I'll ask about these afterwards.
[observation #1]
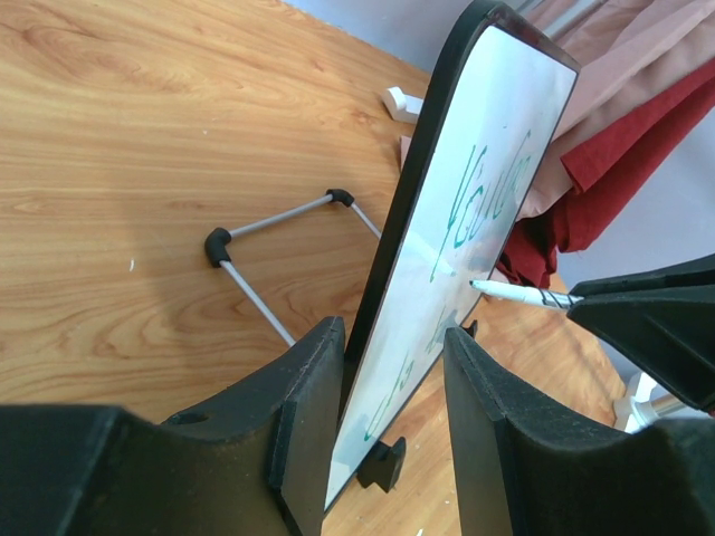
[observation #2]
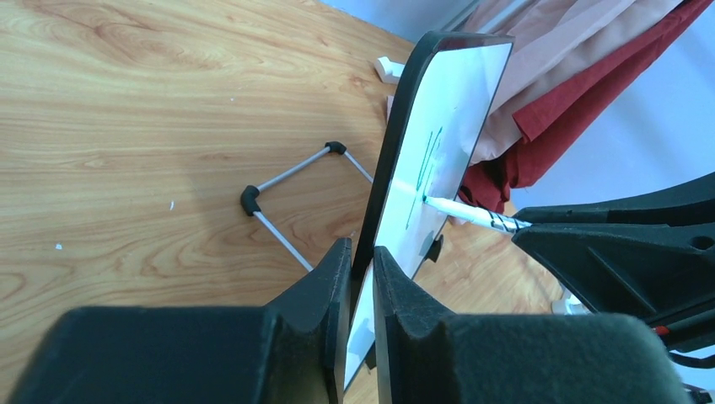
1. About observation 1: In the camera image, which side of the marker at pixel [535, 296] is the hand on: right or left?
left
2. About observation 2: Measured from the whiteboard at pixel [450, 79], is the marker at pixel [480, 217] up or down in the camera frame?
down
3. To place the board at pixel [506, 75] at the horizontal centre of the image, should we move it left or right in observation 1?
left
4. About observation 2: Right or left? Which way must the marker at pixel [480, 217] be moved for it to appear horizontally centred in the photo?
left
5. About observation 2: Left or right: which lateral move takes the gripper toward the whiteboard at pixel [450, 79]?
right
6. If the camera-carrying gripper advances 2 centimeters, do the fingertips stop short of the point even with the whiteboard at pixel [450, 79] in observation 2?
yes
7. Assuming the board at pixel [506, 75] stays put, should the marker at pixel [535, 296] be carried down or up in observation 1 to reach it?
up
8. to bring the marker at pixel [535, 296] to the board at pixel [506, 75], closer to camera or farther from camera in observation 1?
closer
